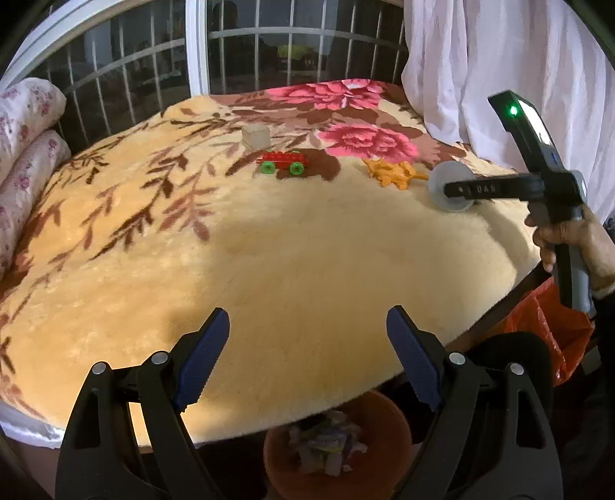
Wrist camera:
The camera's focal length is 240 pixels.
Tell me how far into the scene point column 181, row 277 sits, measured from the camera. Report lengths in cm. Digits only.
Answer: 17
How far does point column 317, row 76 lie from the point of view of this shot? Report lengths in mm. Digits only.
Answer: 677
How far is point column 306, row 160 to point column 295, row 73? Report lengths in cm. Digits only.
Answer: 57
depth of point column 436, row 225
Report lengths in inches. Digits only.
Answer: 9
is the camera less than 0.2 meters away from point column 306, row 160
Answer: No
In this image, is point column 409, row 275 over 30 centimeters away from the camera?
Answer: No
